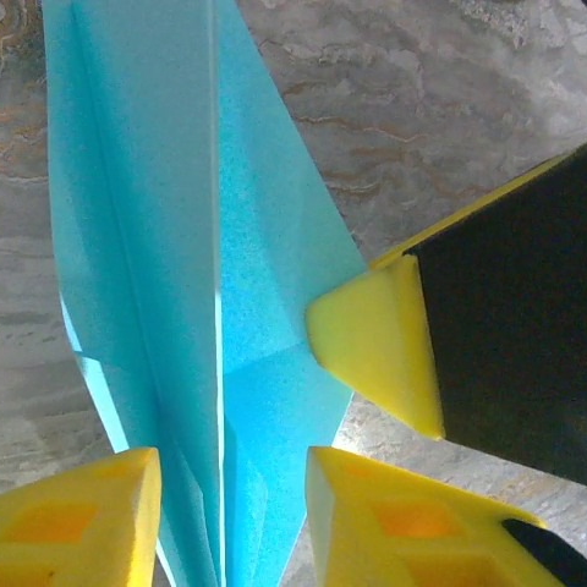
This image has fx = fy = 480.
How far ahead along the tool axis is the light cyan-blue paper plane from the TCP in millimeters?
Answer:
The axial distance from the jaws to the light cyan-blue paper plane is 47 mm.
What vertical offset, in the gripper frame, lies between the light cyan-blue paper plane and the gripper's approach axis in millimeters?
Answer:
Relative to where the jaws point in the wrist view, the light cyan-blue paper plane is 40 mm up.
